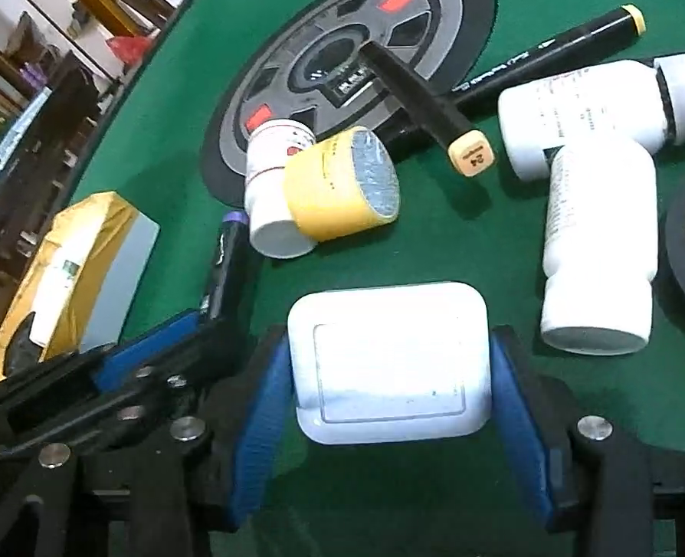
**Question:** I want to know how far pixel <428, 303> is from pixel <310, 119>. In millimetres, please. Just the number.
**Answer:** 182

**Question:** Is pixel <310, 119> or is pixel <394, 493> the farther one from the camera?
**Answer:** pixel <310, 119>

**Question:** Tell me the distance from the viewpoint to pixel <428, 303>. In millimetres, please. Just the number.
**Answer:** 113

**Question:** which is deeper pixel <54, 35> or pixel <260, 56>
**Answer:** pixel <54, 35>

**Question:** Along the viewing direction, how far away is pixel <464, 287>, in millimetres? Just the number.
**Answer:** 115

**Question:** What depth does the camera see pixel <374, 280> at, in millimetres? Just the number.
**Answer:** 184

